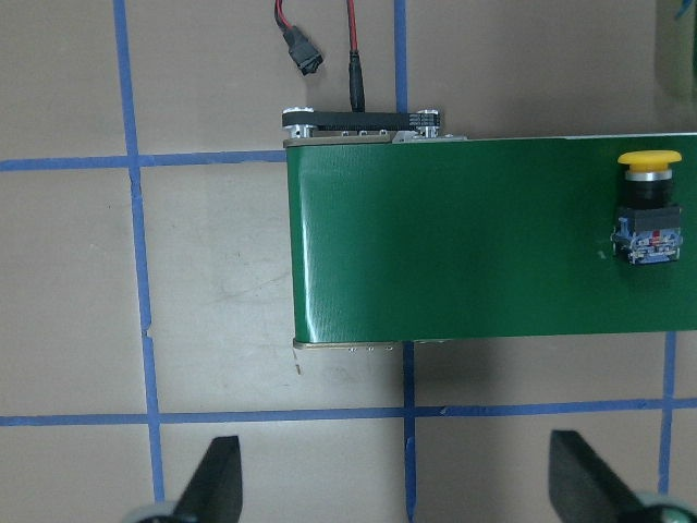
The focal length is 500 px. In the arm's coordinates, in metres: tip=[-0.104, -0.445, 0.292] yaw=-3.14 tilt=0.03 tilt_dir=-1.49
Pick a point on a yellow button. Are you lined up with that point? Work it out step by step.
Yellow button: pixel (639, 160)
Spot straight below the gripper: (371, 314)
Offset right in the picture ≈ 0.194 m
Offset up in the picture ≈ 0.110 m
Picture right, in the arm's axes = (cos(yaw), sin(yaw)) = (cos(-3.14), sin(-3.14)) = (-1.000, -0.002)
Picture up, in the arm's axes = (-sin(yaw), cos(yaw)) = (0.002, -1.000)
Move = offset right · picture right + offset up · picture up = 0.194 · (-1.000, -0.002) + 0.110 · (0.002, -1.000) = (-0.194, -0.110) m
New position = tip + move = (-0.104, -0.445) + (-0.194, -0.110) = (-0.298, -0.555) m
Length of the move = √((-0.194)² + (-0.110)²) = 0.223 m
Lined up (within 0.02 m)? 0.223 ≥ 0.02, so no
